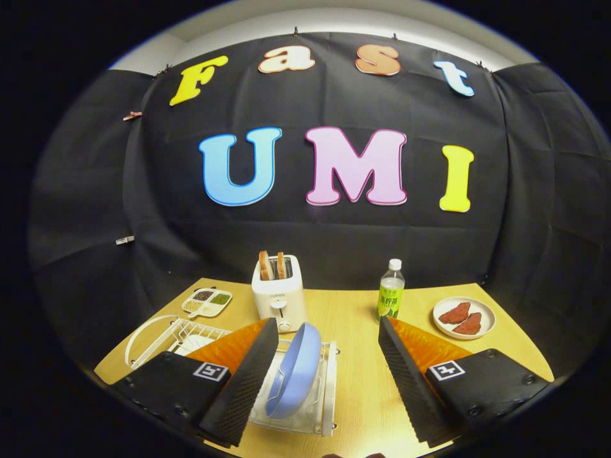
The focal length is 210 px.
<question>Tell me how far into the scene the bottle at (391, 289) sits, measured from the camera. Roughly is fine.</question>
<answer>Around 42 cm.</answer>
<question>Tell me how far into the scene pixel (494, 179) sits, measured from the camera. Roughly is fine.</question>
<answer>Around 59 cm.</answer>
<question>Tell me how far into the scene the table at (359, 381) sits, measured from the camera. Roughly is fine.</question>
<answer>Around 29 cm.</answer>
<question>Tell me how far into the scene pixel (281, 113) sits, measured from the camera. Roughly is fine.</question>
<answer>Around 56 cm.</answer>
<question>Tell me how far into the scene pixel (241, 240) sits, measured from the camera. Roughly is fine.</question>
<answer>Around 69 cm.</answer>
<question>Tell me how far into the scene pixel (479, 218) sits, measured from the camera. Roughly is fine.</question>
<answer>Around 64 cm.</answer>
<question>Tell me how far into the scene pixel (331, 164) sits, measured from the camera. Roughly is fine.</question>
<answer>Looks like 60 cm.</answer>
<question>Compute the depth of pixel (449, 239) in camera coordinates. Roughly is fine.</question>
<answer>Estimated at 66 cm.</answer>
